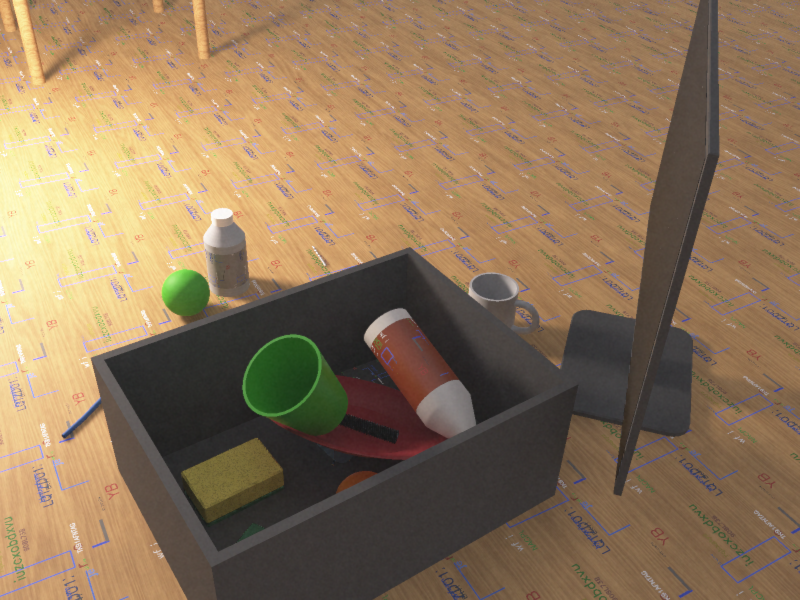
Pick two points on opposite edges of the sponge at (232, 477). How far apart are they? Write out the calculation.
Actual size ~ 6.6 cm
Edges: (220, 454), (247, 507)
Apparent size = sqrt((247 - 220)**2 + (507 - 454)**2) = 59 px
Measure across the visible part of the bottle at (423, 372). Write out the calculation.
Actual size ~ 5.7 cm
Edges: (400, 390), (443, 359)
Apparent size = sqrt((443 - 400)**2 + (390 - 359)**2) = 53 px
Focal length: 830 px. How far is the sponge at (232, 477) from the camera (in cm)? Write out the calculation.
Distance from the camera = focal length * actual size / apparent size = 830 * 6.6 / 59 = 92.8 cm
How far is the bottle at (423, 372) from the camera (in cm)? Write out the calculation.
Distance from the camera = focal length * actual size / apparent size = 830 * 5.7 / 53 = 89.3 cm
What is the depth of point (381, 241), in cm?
136.1
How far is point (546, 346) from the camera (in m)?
1.157
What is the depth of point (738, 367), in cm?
113.4
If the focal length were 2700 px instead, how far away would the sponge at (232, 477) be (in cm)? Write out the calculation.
Distance from the camera = focal length * actual size / apparent size = 2700 * 6.6 / 59 = 302.0 cm
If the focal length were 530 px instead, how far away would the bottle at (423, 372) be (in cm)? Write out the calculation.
Distance from the camera = focal length * actual size / apparent size = 530 * 5.7 / 53 = 57.0 cm
